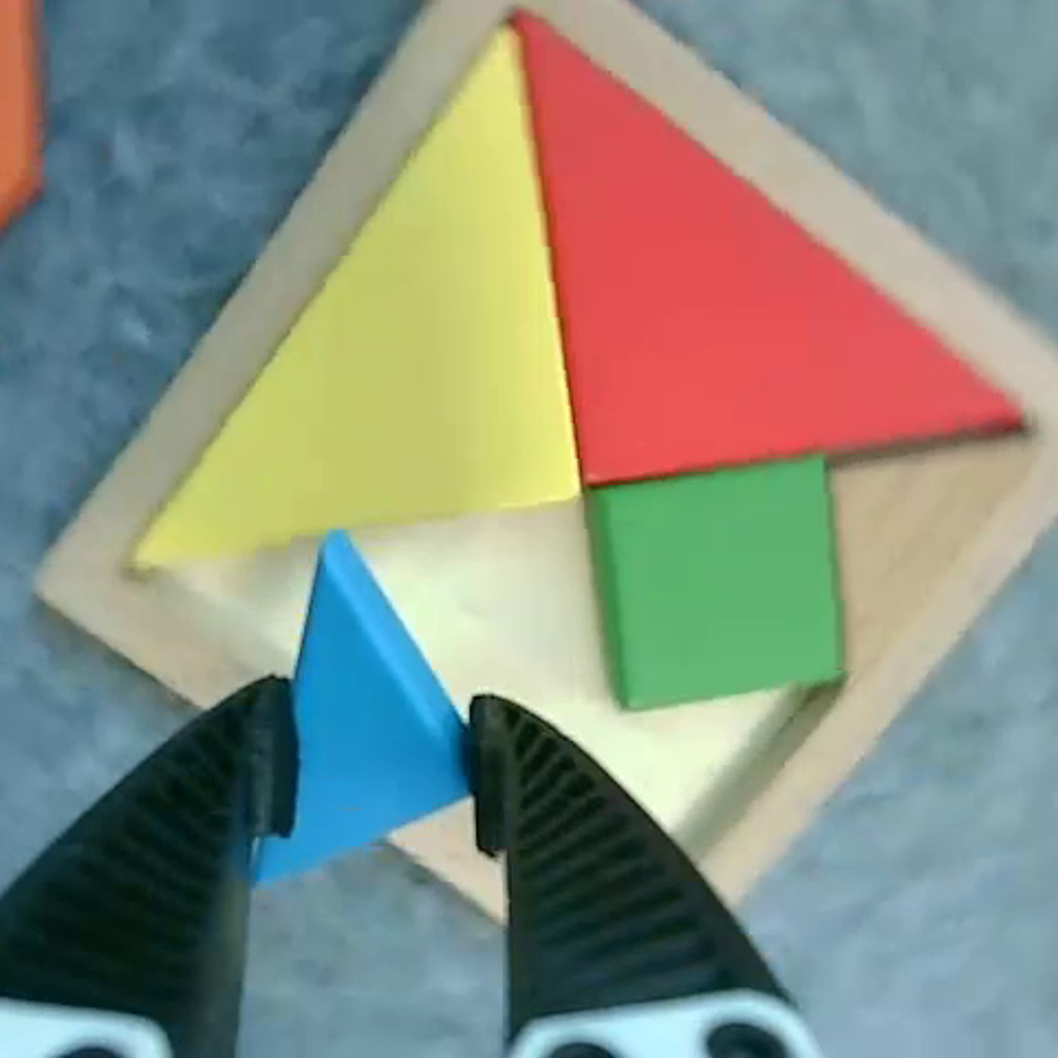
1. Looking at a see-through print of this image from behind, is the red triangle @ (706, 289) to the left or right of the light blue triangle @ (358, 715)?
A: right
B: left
B: left
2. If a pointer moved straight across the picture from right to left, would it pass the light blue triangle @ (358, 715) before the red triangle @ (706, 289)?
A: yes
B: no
B: no
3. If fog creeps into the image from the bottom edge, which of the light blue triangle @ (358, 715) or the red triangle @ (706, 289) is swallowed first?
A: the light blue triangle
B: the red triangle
A: the light blue triangle
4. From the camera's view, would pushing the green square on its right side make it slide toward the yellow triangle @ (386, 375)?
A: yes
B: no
A: yes
